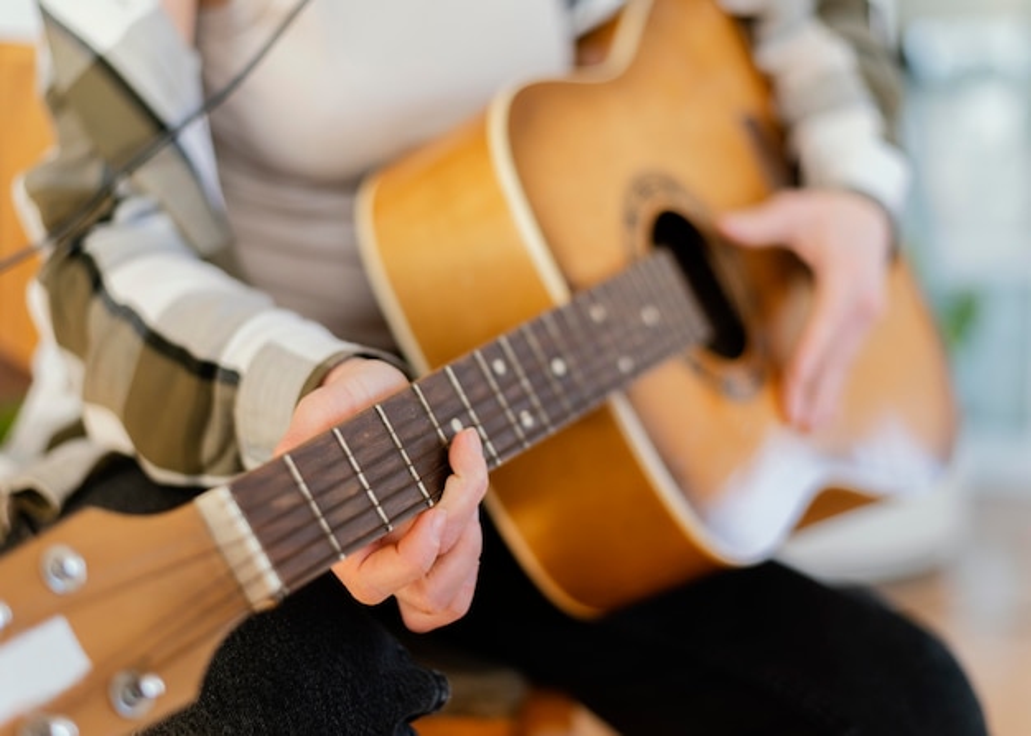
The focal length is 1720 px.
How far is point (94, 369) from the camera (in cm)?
80.9
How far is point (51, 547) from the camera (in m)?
0.61
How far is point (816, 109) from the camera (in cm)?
117.9
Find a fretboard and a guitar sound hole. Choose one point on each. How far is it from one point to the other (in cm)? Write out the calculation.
Fretboard: at (458, 399), depth ≈ 73.4 cm
Guitar sound hole: at (702, 282), depth ≈ 104.4 cm
Offset in the image plane ≈ 15.2 cm
Depth offset = 104.4 - 73.4 = 31.0 cm
Total distance = √(offset in the image plane² + depth offset²) = √(15.2² + 31.0²) = 34.5 cm
